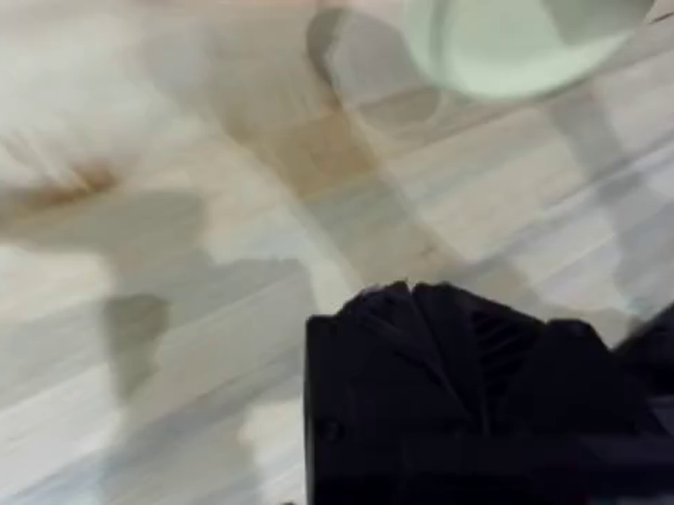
Going by depth from the camera, is the point at 501,314 the nearer one relative to the point at 486,21? Reply YES or NO.
Answer:
YES
Which object, the point at 162,111 or the point at 361,263, has more distance to the camera?
Answer:
the point at 361,263
If you measured straight from the point at 63,55 to the point at 188,56 with a ruler, what would you get (inches)?
Answer:
2.8 inches
What's the depth to the point at 127,271 (inches)?
Answer:
11.6 inches
